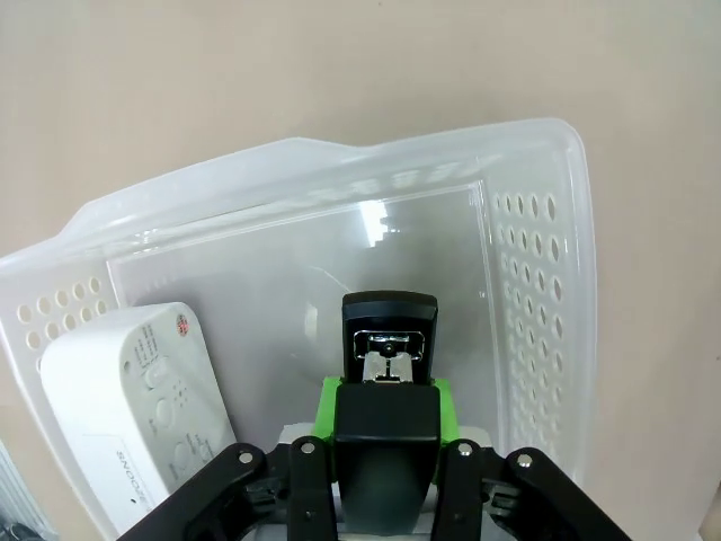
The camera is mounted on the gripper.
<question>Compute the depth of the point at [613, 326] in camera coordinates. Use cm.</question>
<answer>I'd say 17.6 centimeters.</answer>
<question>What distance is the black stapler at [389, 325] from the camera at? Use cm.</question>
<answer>It's 13.0 centimeters away.</answer>
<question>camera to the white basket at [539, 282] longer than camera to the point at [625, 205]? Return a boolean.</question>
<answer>false</answer>
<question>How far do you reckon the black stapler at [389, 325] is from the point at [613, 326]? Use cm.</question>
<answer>I'd say 12.6 centimeters.</answer>
